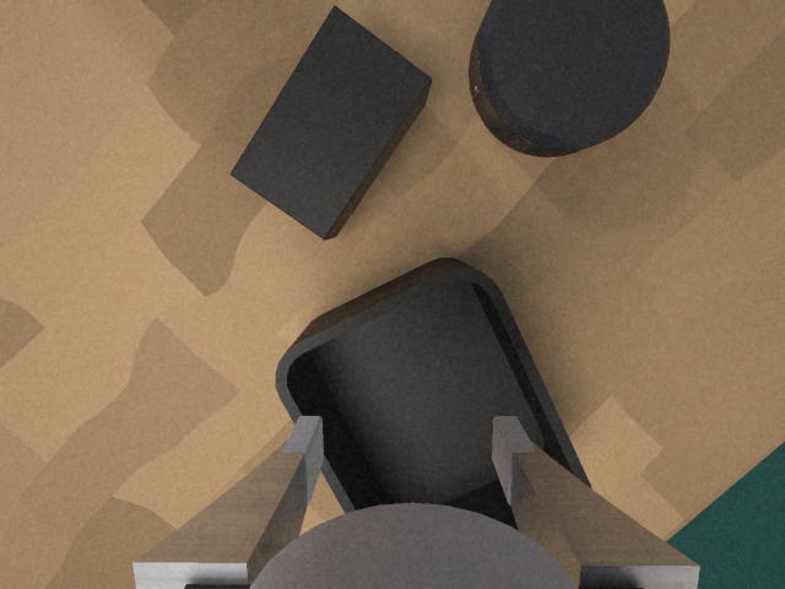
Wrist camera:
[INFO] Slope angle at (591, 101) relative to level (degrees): 0°
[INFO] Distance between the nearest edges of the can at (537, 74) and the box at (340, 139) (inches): 1 in
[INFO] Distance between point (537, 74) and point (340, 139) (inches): 4 in
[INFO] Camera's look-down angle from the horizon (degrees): 81°
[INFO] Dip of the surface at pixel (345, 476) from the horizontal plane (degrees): 89°
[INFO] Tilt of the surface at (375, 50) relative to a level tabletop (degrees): 0°
